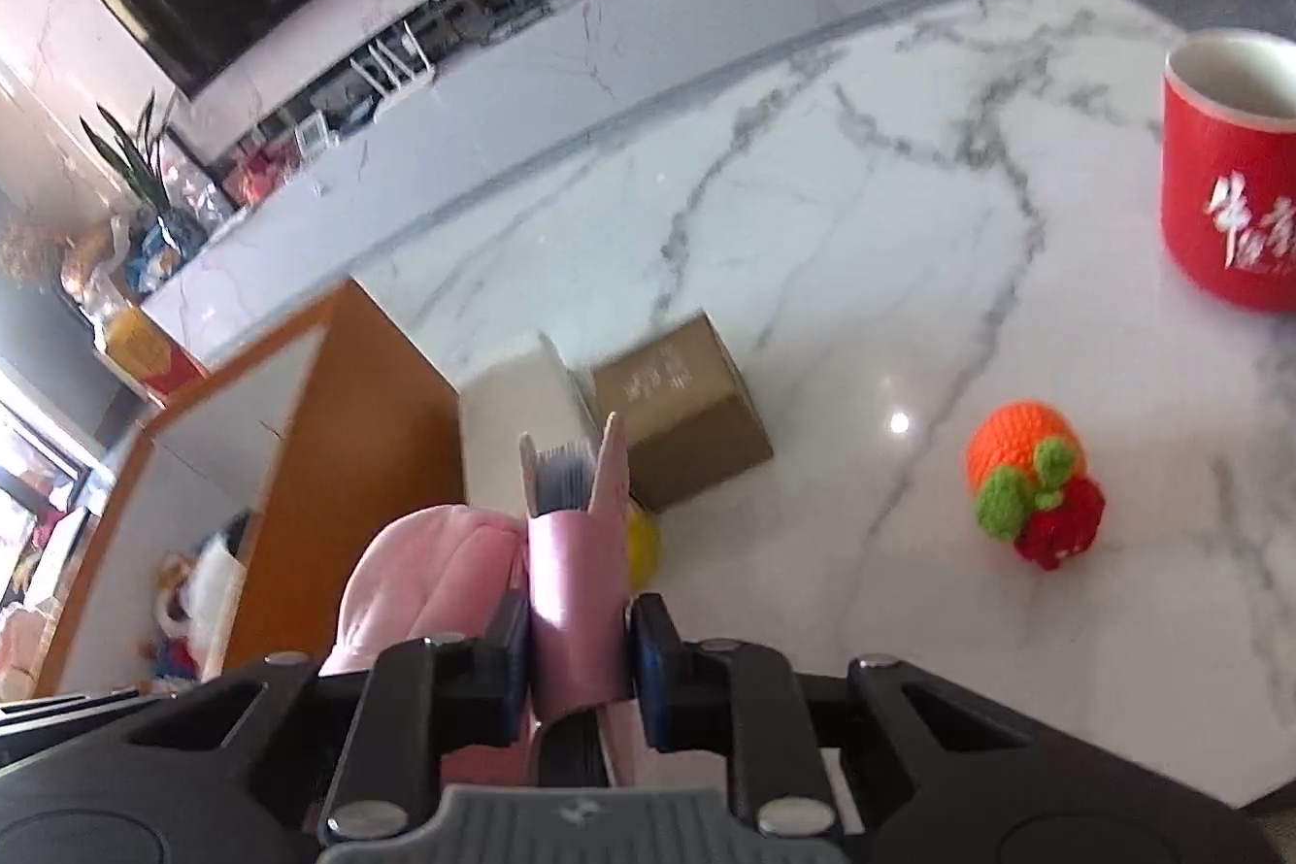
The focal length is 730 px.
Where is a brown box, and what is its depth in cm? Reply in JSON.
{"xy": [691, 419], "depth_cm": 27.8}
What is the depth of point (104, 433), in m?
2.48
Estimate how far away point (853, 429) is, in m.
0.28
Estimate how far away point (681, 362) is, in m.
0.30
